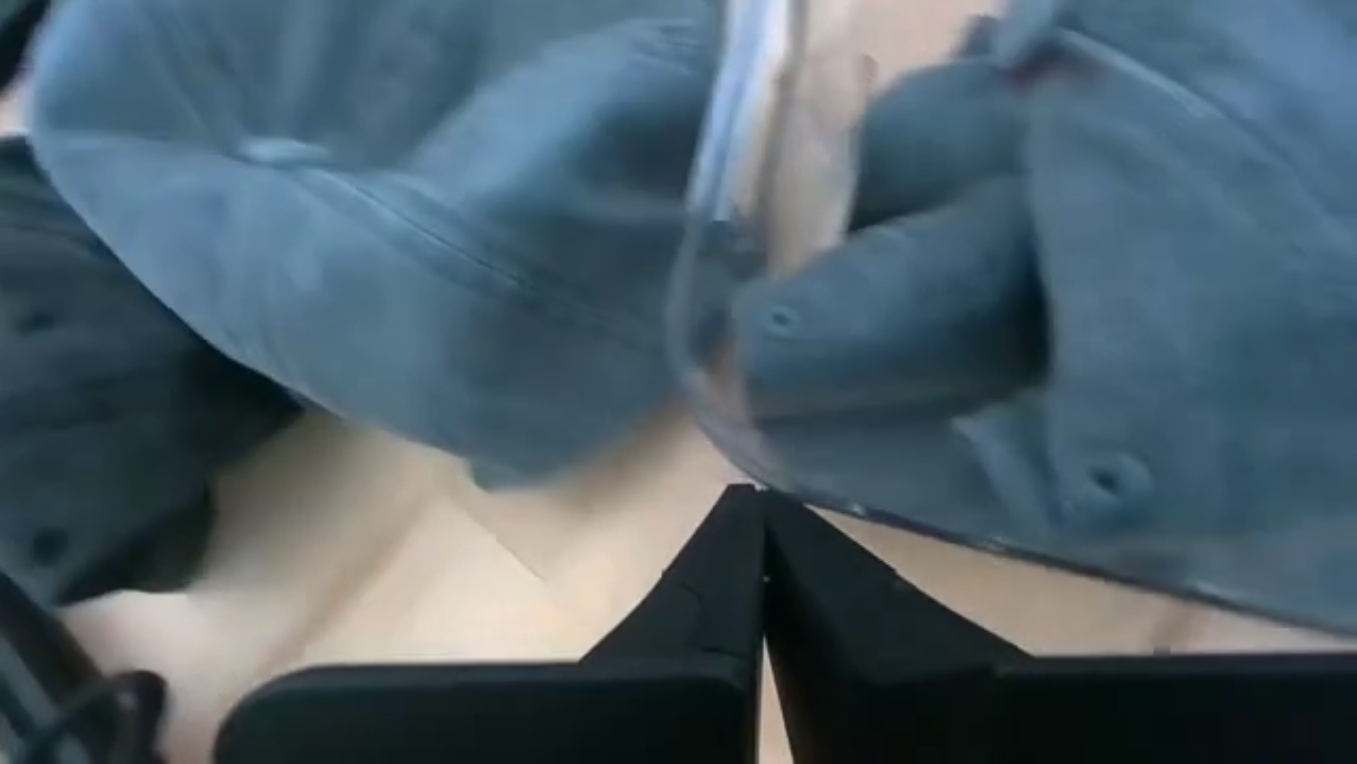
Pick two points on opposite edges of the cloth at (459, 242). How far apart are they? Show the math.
Real span ~ 12.1 cm
Endpoints: (109, 242), (677, 242)
Span in the image = 677 - 109 = 568 px
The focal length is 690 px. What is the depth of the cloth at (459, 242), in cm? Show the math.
Distance = focal length * real span / span in the image = 690 * 12.1 / 568 = 14.7 cm
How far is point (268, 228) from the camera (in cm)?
13.9
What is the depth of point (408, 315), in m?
0.141
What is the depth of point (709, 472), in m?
0.213
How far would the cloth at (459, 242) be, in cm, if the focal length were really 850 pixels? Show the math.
Distance = focal length * real span / span in the image = 850 * 12.1 / 568 = 18.1 cm
